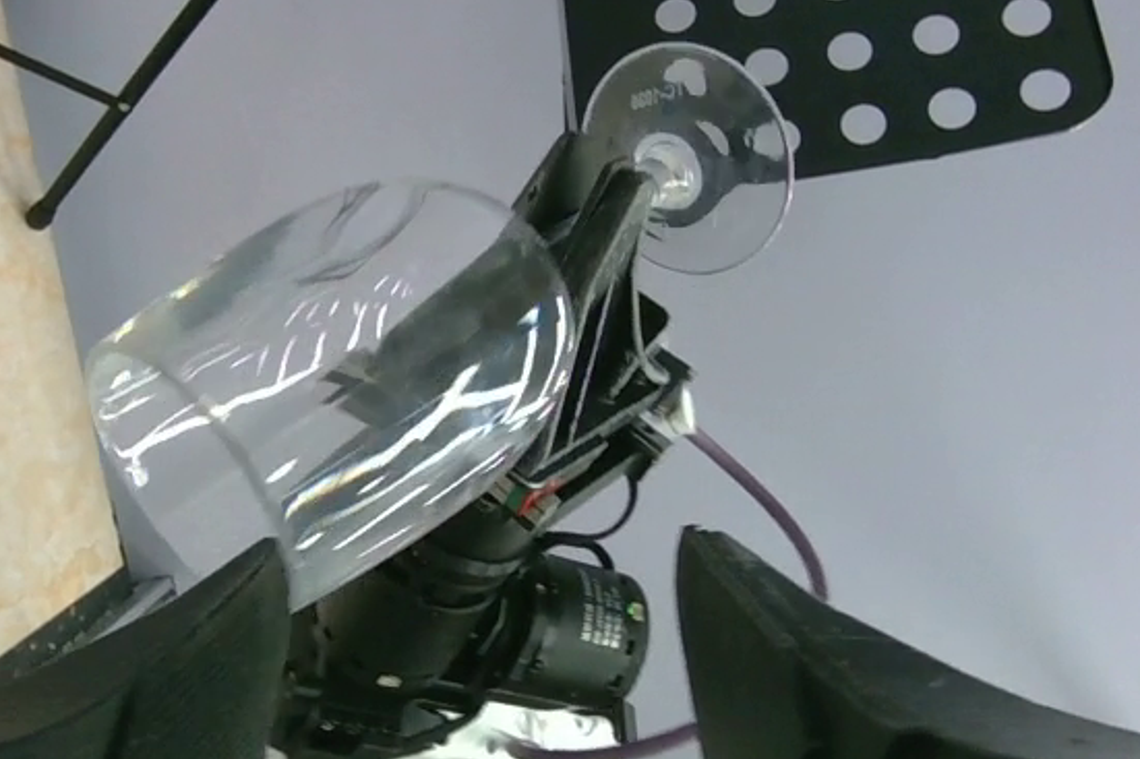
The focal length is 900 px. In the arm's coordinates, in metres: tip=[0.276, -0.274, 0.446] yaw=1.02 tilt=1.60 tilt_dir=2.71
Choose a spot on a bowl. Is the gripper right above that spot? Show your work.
Bowl: pixel (330, 393)
Where the gripper would land: left of the picture
Gap right in the picture ≈ -0.009 m, ignoring height (the point only appears right of the landing spot because of the viewpoint)
Gap up in the picture ≈ 0.037 m
Picture right, in the arm's axes = (cos(yaw), sin(yaw)) = (cos(1.02), sin(1.02)) = (0.523, 0.852)
Picture up, in the arm's axes = (-sin(yaw), cos(yaw)) = (-0.852, 0.523)
Move = gap right × picture right + gap up × picture up = -0.009 × (0.523, 0.852) + 0.037 × (-0.852, 0.523) = (-0.036, 0.012) m
Goal = tip + move = (0.276, -0.274) + (-0.036, 0.012) = (0.240, -0.262) m
Length of the move = √((-0.036)² + 0.012²) = 0.038 m
Lined up (within 0.02 m)? 0.038 ≥ 0.02, so no
